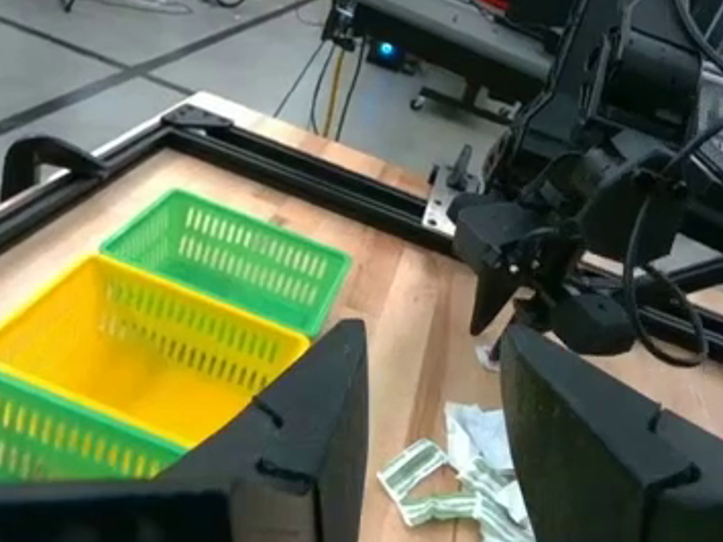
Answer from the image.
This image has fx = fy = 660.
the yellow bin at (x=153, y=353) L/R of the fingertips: Left
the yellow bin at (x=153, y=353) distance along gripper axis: 283 mm
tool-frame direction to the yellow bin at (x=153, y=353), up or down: Down
